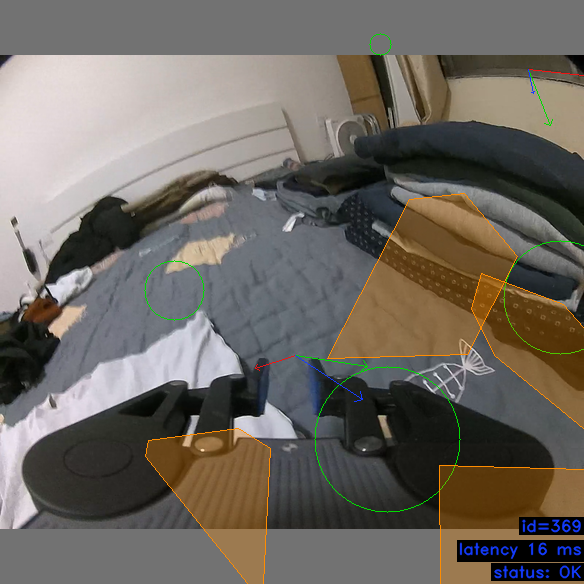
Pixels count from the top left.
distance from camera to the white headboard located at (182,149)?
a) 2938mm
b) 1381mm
b)
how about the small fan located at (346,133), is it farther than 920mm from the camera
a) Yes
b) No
a)
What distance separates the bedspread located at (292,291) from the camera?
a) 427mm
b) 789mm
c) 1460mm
a)
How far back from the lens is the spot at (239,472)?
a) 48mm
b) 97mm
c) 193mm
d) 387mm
a)
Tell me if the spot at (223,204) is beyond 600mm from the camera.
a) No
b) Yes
b)
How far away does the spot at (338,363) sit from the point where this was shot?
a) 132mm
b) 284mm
b)
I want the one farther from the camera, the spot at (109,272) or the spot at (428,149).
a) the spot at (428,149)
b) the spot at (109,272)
b)
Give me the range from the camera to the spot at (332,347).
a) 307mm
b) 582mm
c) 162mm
a)
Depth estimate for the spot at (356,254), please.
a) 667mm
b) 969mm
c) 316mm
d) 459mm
d)
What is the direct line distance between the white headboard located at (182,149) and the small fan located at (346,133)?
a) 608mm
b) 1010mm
b)
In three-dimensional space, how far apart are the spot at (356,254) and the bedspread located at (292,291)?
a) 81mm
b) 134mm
b)
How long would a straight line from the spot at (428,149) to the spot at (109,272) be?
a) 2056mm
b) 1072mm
b)
